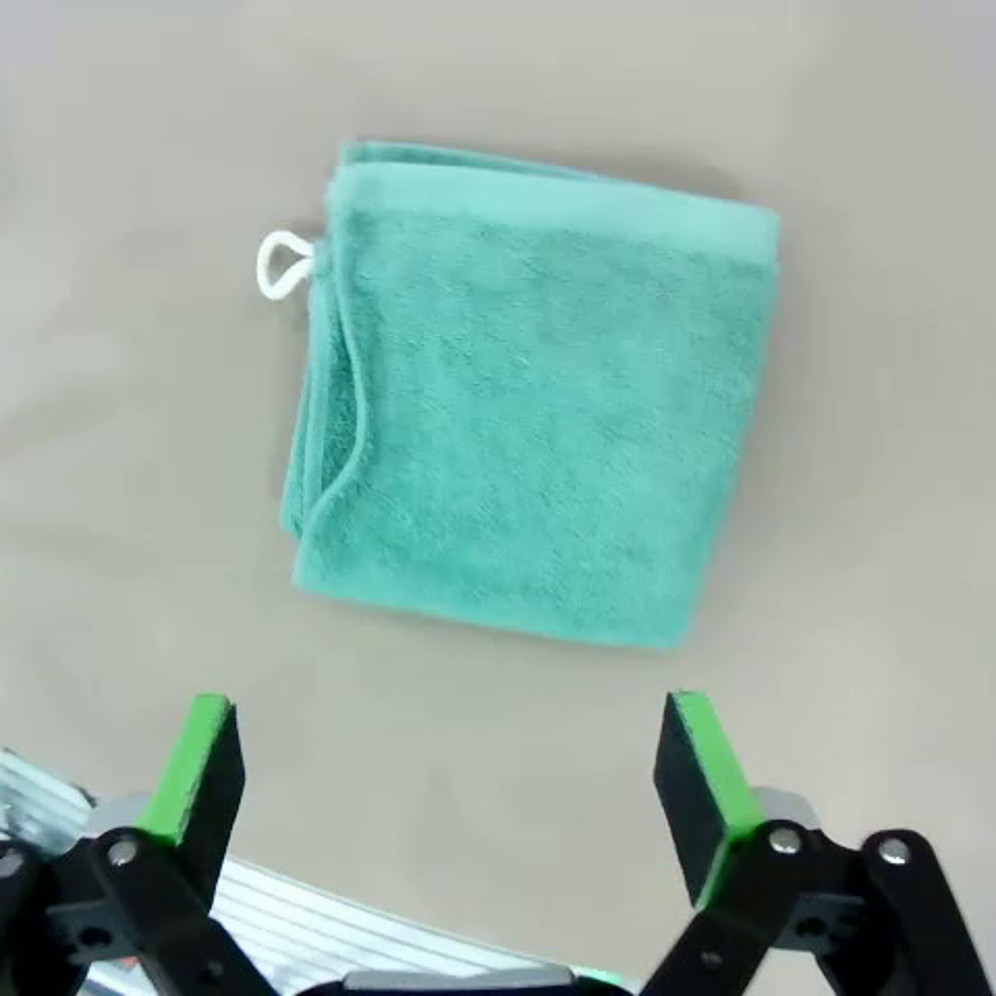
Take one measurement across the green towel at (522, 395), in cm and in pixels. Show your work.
True size ≈ 16.7 cm
Endpoints: (311, 358), (742, 435)
Apparent size = √((742 - 311)² + (435 - 358)²) = 438 px
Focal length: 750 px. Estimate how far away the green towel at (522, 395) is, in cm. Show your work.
Depth = focal length × true size / apparent size = 750 × 16.7 / 438 = 28.6 cm
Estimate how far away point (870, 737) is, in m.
0.310
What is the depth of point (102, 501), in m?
0.364
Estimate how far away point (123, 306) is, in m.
0.327
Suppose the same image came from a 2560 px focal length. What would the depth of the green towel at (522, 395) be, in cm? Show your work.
Depth = focal length × true size / apparent size = 2560 × 16.7 / 438 = 97.6 cm
